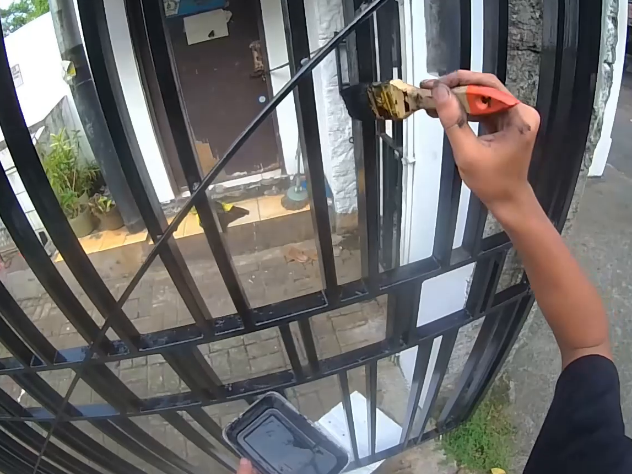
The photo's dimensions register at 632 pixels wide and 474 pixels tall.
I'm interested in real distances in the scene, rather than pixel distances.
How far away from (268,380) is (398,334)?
0.288 meters

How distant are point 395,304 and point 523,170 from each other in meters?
0.431

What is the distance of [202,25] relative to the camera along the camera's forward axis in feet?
6.850

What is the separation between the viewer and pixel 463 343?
1.053 meters

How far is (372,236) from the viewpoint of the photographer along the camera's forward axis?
0.459m

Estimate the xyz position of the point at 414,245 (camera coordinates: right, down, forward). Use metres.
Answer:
(0.364, 0.033, 1.224)

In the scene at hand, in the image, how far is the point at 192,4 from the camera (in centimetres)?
194.1

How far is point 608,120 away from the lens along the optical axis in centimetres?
287.5

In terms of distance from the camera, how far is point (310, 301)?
53.2 cm

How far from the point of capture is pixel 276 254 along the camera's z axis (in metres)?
2.680

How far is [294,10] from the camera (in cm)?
183.8

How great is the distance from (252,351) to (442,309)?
55.81 inches

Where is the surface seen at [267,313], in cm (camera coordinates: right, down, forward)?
(-7.7, 12.0, 52.1)

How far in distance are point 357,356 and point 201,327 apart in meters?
0.332

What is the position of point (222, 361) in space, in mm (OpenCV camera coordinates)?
(-562, 747, 1881)

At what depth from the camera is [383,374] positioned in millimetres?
1697
